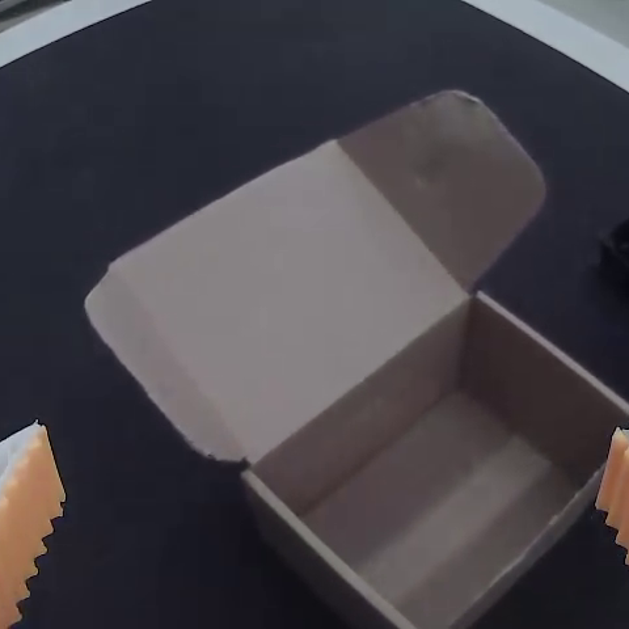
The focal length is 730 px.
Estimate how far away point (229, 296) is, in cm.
37.0
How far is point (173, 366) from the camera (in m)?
0.341
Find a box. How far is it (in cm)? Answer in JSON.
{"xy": [300, 324], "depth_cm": 37.5}
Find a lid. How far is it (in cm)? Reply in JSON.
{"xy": [248, 315], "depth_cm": 37.0}
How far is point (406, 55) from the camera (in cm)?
76.2
